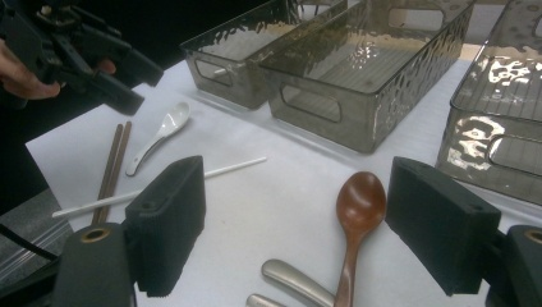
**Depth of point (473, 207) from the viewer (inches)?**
2.6 in

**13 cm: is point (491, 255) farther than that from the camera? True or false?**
false

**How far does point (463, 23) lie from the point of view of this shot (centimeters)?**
35.1 cm

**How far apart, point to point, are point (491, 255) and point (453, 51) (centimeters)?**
39.3 cm

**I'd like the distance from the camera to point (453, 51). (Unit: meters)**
0.367 m

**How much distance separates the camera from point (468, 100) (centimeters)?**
32.4 cm

